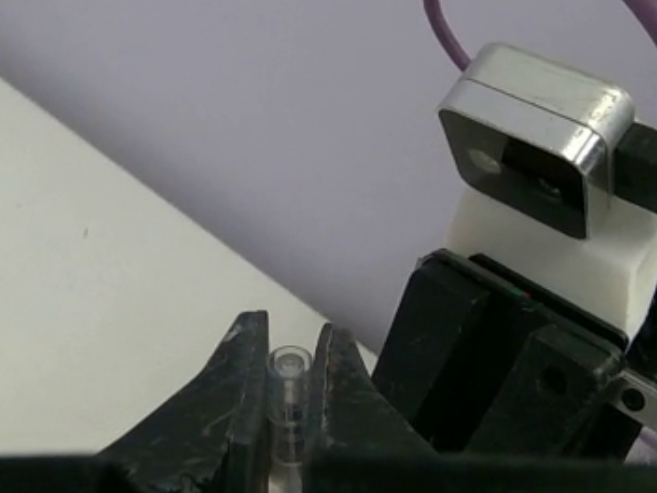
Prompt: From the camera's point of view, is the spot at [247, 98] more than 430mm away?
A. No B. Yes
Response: B

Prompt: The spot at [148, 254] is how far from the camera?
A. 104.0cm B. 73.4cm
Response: B

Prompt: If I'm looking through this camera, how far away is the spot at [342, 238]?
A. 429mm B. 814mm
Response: B

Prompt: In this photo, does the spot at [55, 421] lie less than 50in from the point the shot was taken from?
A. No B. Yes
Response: B

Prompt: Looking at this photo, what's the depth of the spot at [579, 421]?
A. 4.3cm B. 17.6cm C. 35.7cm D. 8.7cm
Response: B

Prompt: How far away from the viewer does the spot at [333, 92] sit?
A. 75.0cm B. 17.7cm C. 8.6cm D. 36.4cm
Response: A

